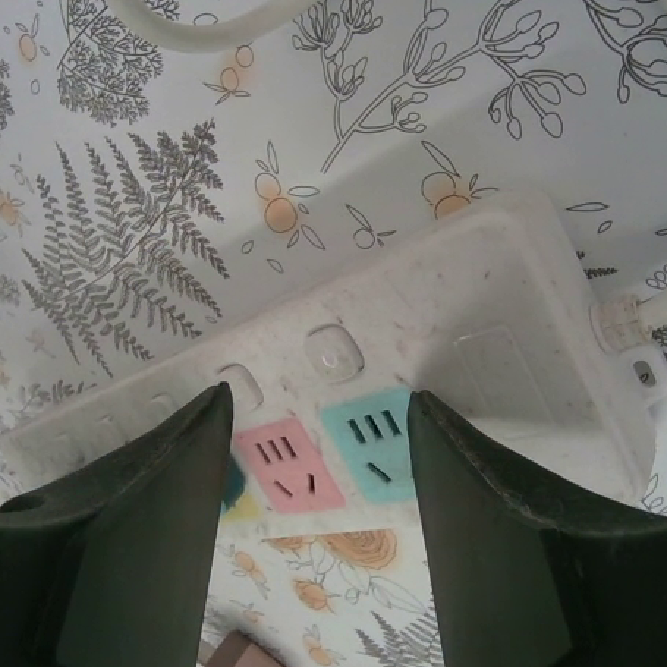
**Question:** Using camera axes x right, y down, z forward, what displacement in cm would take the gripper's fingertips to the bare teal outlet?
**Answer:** (1.4, 0.9, 1.4)

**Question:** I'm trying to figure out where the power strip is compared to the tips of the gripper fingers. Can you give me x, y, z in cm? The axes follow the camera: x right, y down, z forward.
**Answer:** (3.4, -2.3, -1.7)

